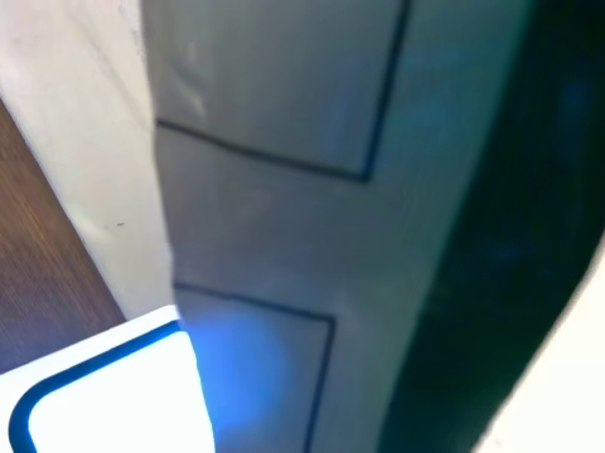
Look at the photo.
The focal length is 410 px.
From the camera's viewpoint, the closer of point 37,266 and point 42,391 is point 42,391.
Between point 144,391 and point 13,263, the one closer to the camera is point 144,391.
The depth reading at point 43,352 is 0.227 m.
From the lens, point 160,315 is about 0.202 m away.
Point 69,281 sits 0.255 m from the camera.
